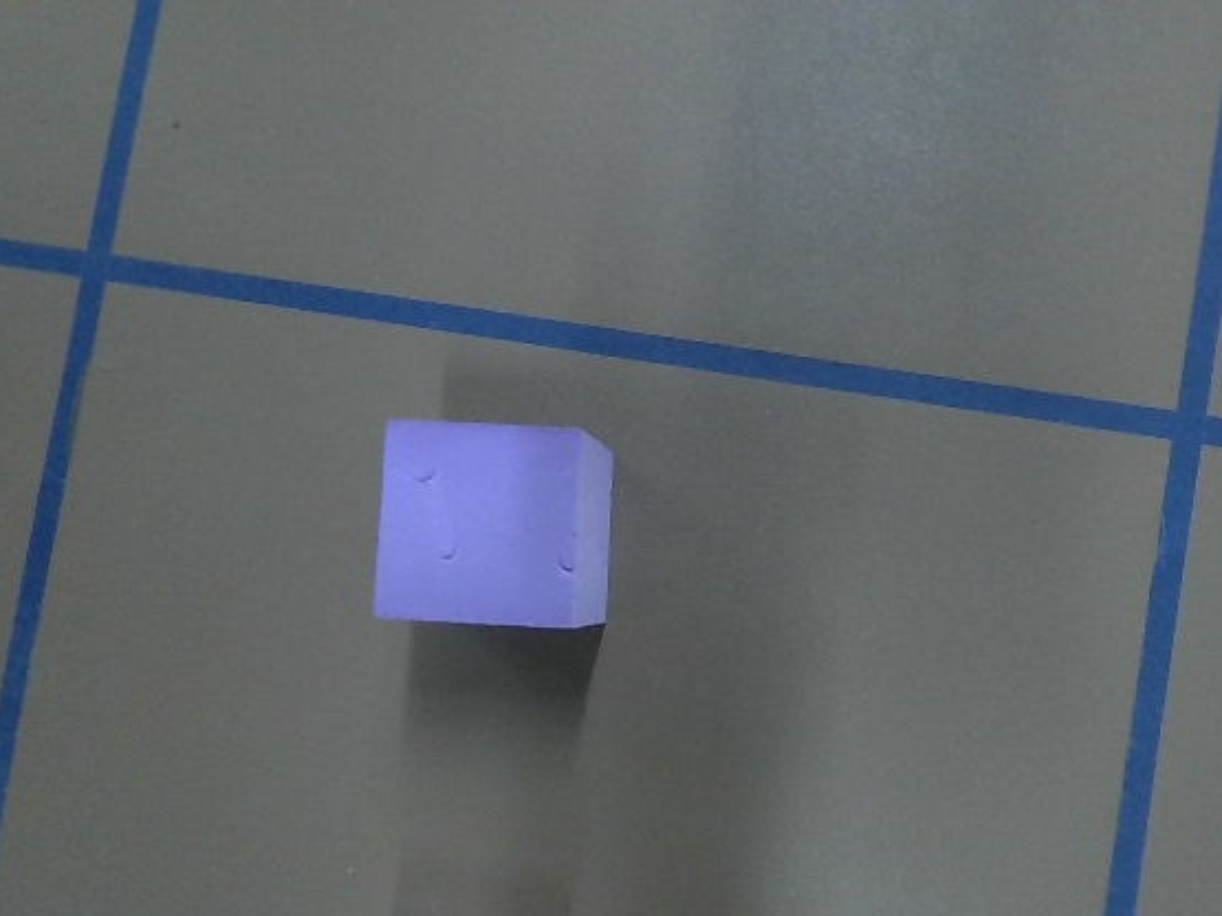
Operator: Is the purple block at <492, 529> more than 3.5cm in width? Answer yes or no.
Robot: Yes
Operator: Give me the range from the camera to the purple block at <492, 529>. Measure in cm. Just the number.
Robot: 30.5
